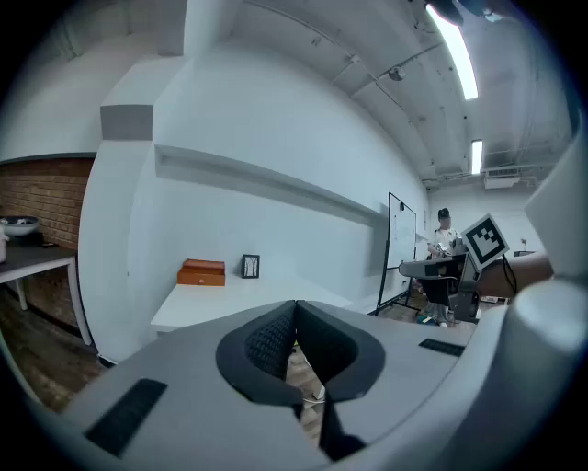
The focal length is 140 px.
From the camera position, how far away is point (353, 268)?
5.717 feet

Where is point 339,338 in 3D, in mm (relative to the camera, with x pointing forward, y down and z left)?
(64, 56, -24)

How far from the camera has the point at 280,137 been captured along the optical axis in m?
1.008

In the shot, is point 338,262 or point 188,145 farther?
point 338,262

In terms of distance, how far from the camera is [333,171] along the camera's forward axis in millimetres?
1312

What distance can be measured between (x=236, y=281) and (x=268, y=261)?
14.01 inches

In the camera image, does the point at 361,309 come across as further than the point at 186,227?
Yes

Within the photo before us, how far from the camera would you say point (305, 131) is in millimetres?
1134

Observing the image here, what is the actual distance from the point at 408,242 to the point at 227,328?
2.916 meters

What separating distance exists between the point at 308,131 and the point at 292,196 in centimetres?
66.8

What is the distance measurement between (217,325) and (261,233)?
1092 mm

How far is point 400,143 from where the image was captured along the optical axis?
93.72 inches

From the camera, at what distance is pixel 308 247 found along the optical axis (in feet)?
4.500

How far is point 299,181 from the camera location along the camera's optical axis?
1.149 metres

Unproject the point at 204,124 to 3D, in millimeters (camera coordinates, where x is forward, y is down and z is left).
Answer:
(713, -772, 635)

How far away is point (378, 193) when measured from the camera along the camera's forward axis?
5.800 ft

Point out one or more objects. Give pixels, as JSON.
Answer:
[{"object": "flat orange rectangular box", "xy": [202, 273]}]

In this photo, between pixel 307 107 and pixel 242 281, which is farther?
pixel 307 107
